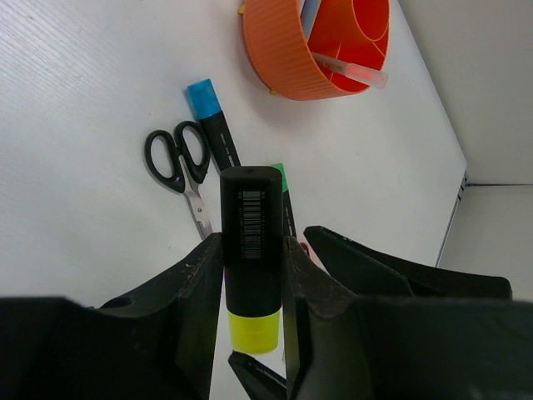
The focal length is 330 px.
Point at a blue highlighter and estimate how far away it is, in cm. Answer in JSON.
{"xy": [206, 106], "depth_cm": 30.9}
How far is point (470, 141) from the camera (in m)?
0.753
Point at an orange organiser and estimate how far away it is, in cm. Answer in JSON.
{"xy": [351, 28], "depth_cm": 28.5}
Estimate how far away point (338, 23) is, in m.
0.289
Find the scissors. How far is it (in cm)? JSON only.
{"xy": [181, 182], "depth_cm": 30.8}
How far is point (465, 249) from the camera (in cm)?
83.6
